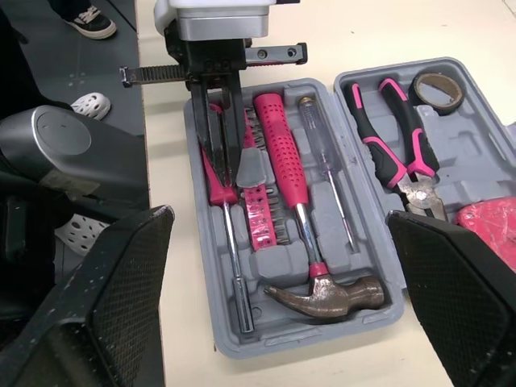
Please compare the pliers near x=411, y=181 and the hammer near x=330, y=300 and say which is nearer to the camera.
The hammer
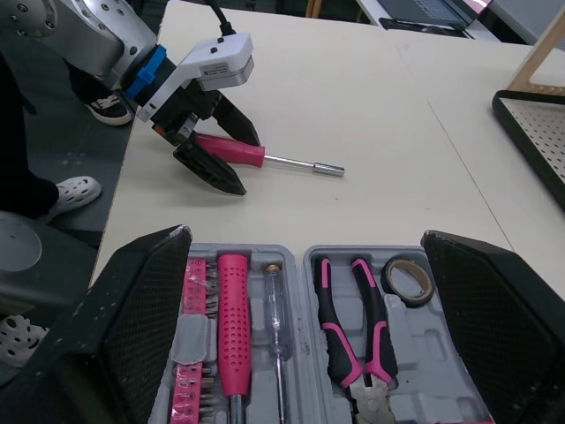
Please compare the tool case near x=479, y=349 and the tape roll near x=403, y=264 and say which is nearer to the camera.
The tool case
